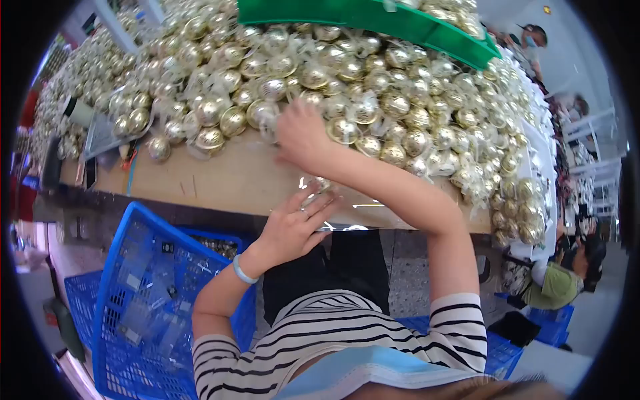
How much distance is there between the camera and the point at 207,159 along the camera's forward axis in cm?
37.0

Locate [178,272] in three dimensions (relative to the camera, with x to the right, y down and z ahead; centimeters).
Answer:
(-64.2, 31.5, 70.3)

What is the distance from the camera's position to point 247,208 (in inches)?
15.07

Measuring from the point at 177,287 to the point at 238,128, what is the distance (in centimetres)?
76.9

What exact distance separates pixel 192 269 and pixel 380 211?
88.8 centimetres

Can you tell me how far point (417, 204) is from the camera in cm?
25.7

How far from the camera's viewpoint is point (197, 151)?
14.37 inches

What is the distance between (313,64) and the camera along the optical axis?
31.4 cm

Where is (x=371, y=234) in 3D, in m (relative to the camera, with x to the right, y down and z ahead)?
(0.147, 0.100, 0.609)

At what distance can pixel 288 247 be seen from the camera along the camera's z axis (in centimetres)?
32.0

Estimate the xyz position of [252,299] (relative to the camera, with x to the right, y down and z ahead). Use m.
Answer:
(-0.140, 0.195, 0.356)

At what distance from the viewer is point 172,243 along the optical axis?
67.4cm

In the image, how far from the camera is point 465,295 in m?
0.20

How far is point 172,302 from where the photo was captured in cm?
61.6

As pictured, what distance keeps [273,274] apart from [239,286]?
33.3 centimetres

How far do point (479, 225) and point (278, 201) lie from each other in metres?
0.53
